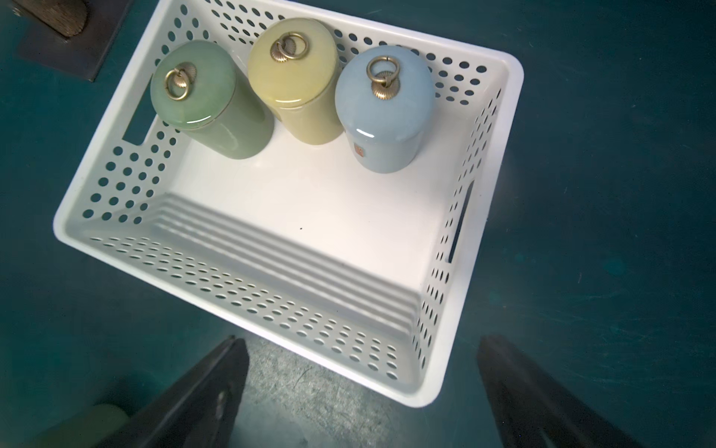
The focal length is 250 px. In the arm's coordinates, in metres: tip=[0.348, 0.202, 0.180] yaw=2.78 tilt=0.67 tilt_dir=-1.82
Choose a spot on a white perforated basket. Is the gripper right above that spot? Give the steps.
White perforated basket: pixel (319, 251)
Where the gripper would land: (374, 301)
Gap right in the image ≈ -0.060 m
Gap up in the image ≈ 0.048 m
Image right, in the arm's axes = (cos(yaw), sin(yaw)) = (cos(2.78), sin(2.78)) = (-0.935, 0.354)
Image up, in the arm's axes = (-sin(yaw), cos(yaw)) = (-0.354, -0.935)
Move = gap right · image right + gap up · image up = -0.060 · (-0.935, 0.354) + 0.048 · (-0.354, -0.935) = (0.039, -0.066) m
New position = tip + move = (0.348, 0.202) + (0.039, -0.066) = (0.387, 0.136) m
Distance to move = √(0.039² + (-0.066)²) = 0.077 m
Lined up (within 0.02 m)? 0.077 ≥ 0.02, so no
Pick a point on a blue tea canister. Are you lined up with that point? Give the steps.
Blue tea canister: pixel (384, 89)
Where the gripper would land: (374, 301)
Gap right in the image ≈ 0.012 m
Gap up in the image ≈ 0.152 m
Image right, in the arm's axes = (cos(yaw), sin(yaw)) = (cos(2.78), sin(2.78)) = (-0.935, 0.354)
Image up, in the arm's axes = (-sin(yaw), cos(yaw)) = (-0.354, -0.935)
Move = gap right · image right + gap up · image up = 0.012 · (-0.935, 0.354) + 0.152 · (-0.354, -0.935) = (-0.065, -0.138) m
New position = tip + move = (0.348, 0.202) + (-0.065, -0.138) = (0.283, 0.064) m
Distance to move = √((-0.065)² + (-0.138)²) = 0.153 m
Lined up (within 0.02 m)? 0.153 ≥ 0.02, so no
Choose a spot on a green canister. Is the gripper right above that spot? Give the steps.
Green canister: pixel (205, 100)
Where the gripper would land: (374, 301)
Gap right in the image ≈ -0.137 m
Gap up in the image ≈ 0.158 m
Image right, in the arm's axes = (cos(yaw), sin(yaw)) = (cos(2.78), sin(2.78)) = (-0.935, 0.354)
Image up, in the arm's axes = (-sin(yaw), cos(yaw)) = (-0.354, -0.935)
Move = gap right · image right + gap up · image up = -0.137 · (-0.935, 0.354) + 0.158 · (-0.354, -0.935) = (0.072, -0.196) m
New position = tip + move = (0.348, 0.202) + (0.072, -0.196) = (0.420, 0.006) m
Distance to move = √(0.072² + (-0.196)²) = 0.209 m
Lined up (within 0.02 m)? 0.209 ≥ 0.02, so no
